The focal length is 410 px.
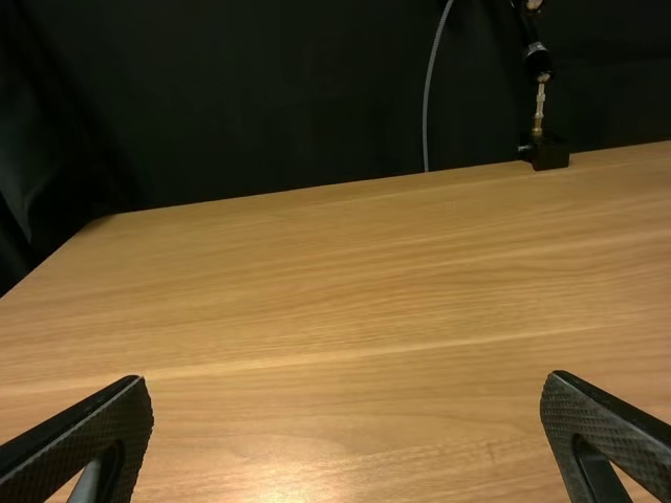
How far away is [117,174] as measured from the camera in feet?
2.240

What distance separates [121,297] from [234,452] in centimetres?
25.1

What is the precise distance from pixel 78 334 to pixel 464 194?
456 millimetres

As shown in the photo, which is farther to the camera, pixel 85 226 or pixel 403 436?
pixel 85 226

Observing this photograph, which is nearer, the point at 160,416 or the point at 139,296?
the point at 160,416

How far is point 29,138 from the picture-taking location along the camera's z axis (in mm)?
542

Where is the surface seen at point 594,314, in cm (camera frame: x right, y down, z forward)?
(19.5, 5.0, 31.0)

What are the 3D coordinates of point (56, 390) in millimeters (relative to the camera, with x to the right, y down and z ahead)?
(-224, 112, 321)

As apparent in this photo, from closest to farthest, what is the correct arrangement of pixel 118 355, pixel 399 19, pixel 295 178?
pixel 118 355 → pixel 399 19 → pixel 295 178

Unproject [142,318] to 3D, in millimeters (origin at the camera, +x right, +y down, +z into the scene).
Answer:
(-188, 66, 389)

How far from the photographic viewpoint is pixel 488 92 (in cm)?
63.0

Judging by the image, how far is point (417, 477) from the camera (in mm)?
223

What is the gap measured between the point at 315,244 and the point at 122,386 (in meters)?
0.392

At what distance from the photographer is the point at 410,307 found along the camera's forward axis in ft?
1.144

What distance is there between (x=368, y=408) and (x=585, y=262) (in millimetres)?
246

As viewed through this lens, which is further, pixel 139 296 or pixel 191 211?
pixel 191 211

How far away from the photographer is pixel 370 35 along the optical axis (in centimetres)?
59.3

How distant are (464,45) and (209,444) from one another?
60.6 cm

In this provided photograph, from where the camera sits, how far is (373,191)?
57.3 cm

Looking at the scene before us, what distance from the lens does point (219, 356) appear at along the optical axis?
328mm

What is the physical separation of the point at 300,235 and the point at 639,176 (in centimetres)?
42.3

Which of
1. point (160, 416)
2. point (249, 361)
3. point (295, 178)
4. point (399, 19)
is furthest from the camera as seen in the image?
point (295, 178)

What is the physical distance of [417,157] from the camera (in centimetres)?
68.0
